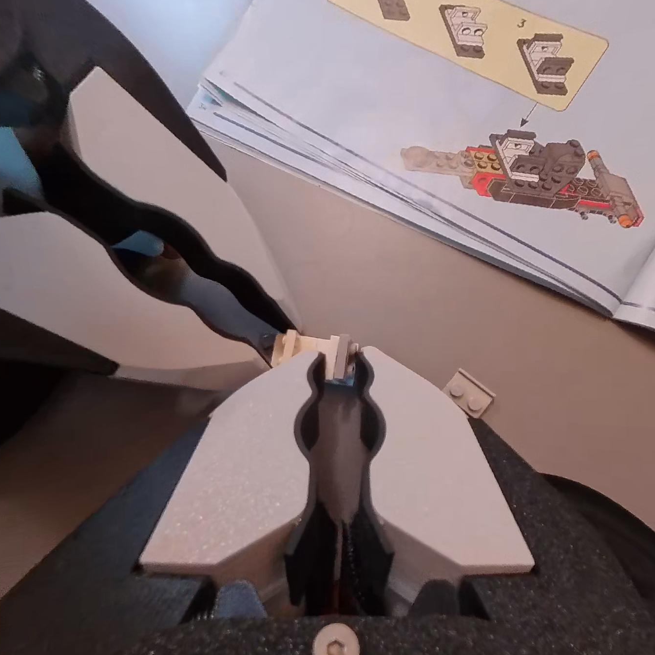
Would you say the surface at 209,67 or the thin grey plate at 342,360 is farther from the camera?
Answer:
The more distant is the surface at 209,67.
Along the viewing direction, how far away is the table at 382,275?
Answer:
0.159 meters from the camera.
In the actual world, the thin grey plate at 342,360 is how far from the table at 382,275?
Answer:
About 0.041 meters.
Along the viewing direction, how far away is the surface at 287,51?
Answer:
0.192 meters.
Please determine how far apart the surface at 229,97 and the surface at 533,260 are.
Answer:
Around 0.148 meters.
